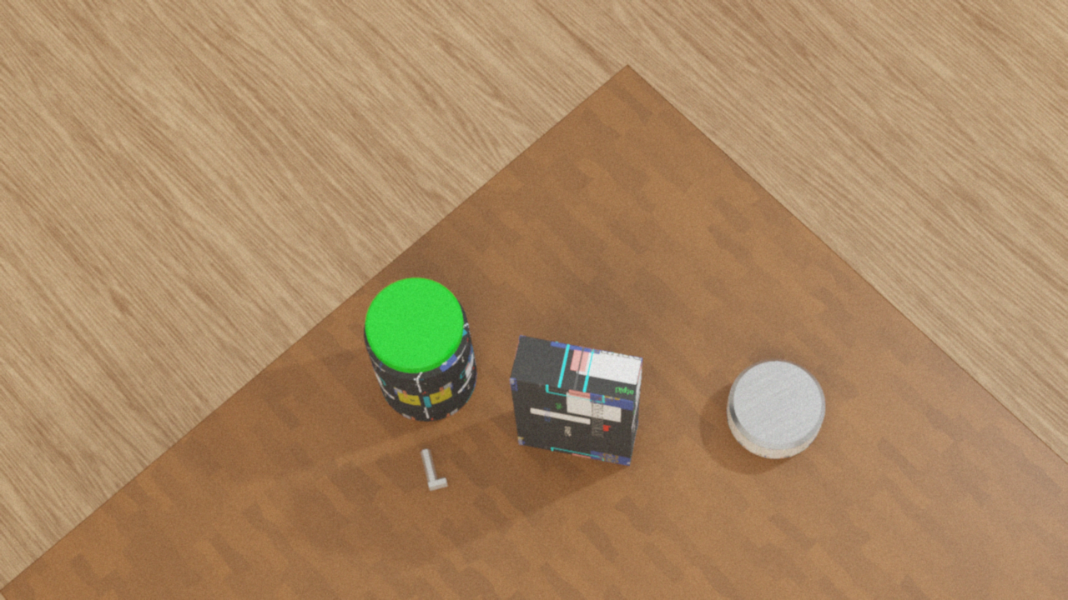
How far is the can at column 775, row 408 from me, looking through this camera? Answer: 1.52 m
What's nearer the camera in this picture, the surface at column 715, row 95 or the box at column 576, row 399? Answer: the box at column 576, row 399
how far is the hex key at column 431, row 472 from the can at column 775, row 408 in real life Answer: 0.31 m
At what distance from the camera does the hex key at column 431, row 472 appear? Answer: 1.54 m
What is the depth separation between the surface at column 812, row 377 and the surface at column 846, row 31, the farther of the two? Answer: 1.14 m
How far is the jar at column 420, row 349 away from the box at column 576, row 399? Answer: 0.14 m
